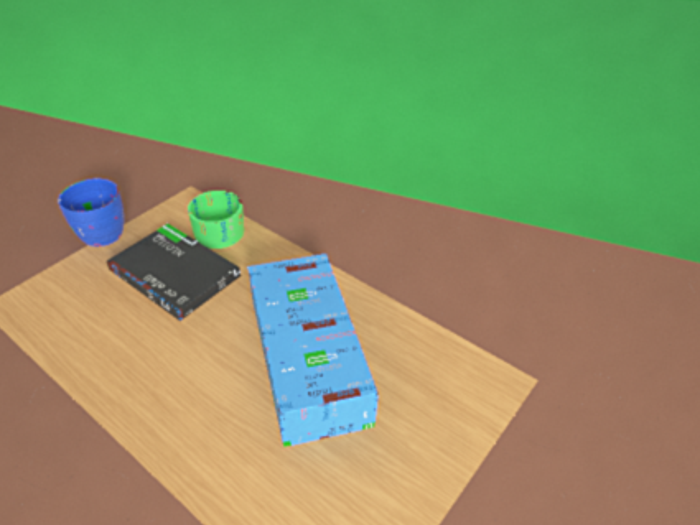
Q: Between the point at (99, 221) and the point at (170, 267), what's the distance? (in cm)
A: 10
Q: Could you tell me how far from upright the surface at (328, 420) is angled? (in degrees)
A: 0
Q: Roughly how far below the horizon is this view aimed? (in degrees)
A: 42
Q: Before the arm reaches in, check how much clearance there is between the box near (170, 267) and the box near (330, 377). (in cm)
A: 4
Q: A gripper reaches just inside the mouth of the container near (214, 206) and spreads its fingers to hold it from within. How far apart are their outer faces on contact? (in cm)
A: 6
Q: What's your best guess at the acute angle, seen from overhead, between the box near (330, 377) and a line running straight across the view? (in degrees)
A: 74
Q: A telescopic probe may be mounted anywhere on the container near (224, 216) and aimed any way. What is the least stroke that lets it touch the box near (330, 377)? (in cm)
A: 9
